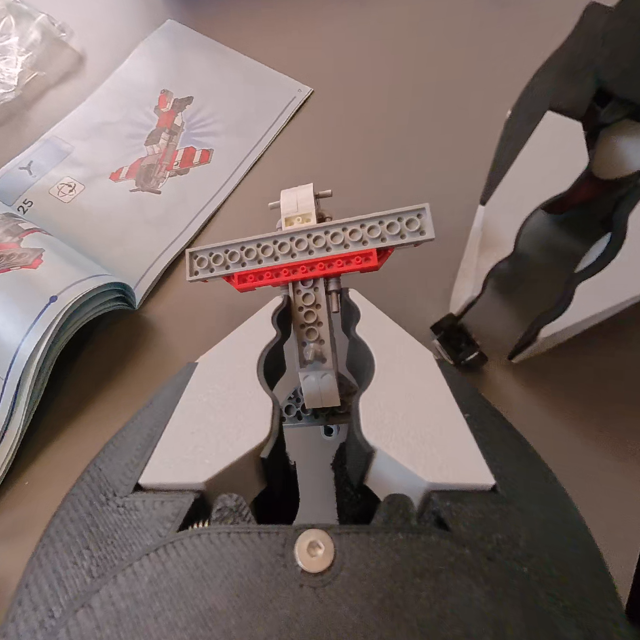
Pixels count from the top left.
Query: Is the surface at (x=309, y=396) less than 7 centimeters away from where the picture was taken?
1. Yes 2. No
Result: 2
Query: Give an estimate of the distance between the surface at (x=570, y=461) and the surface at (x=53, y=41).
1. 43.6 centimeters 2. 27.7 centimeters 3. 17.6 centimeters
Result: 1
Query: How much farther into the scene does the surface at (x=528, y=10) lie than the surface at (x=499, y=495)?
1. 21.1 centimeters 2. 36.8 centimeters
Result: 1
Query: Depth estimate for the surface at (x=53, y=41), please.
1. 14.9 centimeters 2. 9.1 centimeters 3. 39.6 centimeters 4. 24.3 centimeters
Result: 4
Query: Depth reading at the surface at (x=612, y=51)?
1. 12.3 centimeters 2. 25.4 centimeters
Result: 1
